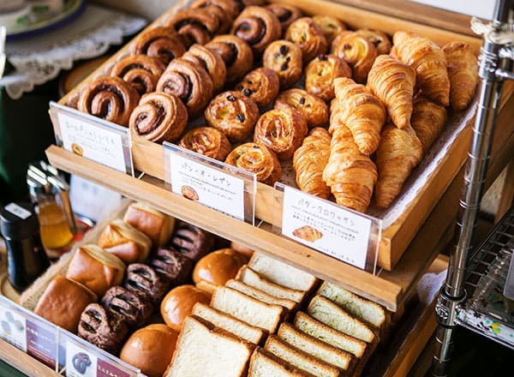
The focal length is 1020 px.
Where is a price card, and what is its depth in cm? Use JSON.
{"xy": [92, 137], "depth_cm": 132.7}
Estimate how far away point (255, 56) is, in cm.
147.4
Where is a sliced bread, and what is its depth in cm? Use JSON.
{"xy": [248, 308], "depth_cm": 140.0}
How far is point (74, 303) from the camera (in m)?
1.461
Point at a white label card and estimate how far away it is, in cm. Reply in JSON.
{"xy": [325, 227], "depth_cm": 118.3}
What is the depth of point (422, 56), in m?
1.307
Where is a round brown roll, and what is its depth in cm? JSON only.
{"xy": [109, 99], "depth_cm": 135.2}
